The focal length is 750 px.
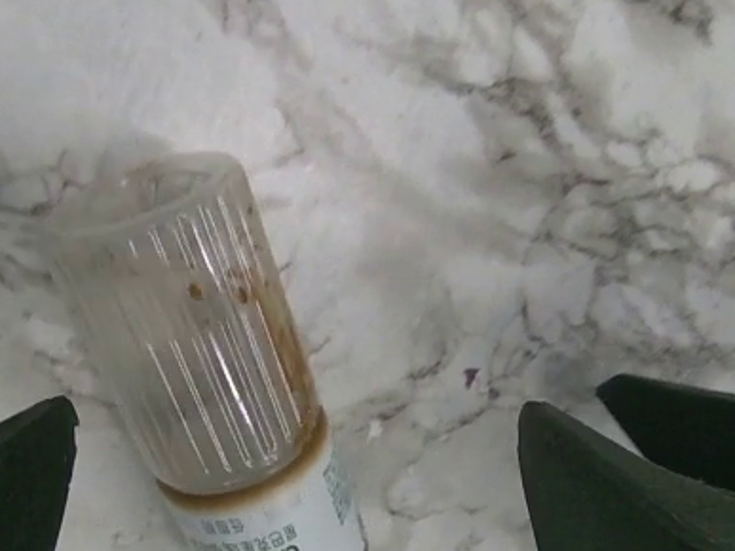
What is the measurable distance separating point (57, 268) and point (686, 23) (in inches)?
10.17

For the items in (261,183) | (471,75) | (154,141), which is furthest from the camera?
(471,75)

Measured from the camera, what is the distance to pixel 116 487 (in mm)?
225

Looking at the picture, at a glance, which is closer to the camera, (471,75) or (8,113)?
(8,113)

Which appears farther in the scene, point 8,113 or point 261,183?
point 261,183

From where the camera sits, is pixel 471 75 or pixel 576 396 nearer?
pixel 471 75

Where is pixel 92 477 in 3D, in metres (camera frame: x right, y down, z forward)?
(-0.084, 0.062, 0.219)

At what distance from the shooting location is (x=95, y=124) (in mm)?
195

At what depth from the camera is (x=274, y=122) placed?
22.3 cm

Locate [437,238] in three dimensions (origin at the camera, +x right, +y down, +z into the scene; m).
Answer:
(0.025, -0.013, 0.268)

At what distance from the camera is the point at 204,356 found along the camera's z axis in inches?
6.79

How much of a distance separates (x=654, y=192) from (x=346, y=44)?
0.540 ft

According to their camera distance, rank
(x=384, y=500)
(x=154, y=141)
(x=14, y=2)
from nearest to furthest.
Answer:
1. (x=14, y=2)
2. (x=154, y=141)
3. (x=384, y=500)

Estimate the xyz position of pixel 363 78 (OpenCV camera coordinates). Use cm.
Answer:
(-0.1, -6.1, 23.5)

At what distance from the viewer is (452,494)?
12.12 inches

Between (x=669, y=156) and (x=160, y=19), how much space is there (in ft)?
0.731

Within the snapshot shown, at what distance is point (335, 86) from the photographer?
0.756 ft

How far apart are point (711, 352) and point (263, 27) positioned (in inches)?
11.32

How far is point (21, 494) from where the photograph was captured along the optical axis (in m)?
0.118

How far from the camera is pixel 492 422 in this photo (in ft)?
1.015

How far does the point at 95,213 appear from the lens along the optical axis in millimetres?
186

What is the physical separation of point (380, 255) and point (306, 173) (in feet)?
0.136

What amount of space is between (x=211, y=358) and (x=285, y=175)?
76mm
